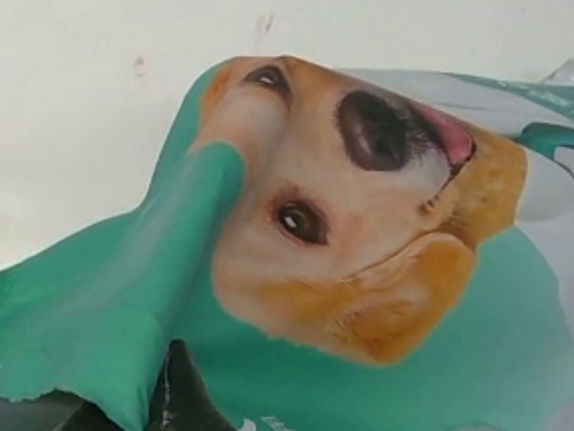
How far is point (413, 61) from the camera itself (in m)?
0.487

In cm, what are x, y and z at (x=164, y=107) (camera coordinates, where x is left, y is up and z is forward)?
(7.7, 6.7, 49.2)

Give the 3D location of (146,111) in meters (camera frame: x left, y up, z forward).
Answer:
(0.089, 0.065, 0.492)

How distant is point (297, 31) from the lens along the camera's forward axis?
19.63 inches

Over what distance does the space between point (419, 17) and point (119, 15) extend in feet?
0.620

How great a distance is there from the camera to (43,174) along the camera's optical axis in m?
0.486

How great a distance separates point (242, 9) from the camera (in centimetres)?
50.6

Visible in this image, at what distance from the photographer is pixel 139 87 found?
49.7 centimetres

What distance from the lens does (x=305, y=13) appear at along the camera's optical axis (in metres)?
0.502

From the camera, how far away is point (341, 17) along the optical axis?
49.9 cm

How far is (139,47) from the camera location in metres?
0.505

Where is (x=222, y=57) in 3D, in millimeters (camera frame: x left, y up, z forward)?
(41, 99, 498)

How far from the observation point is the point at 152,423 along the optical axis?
0.334 ft
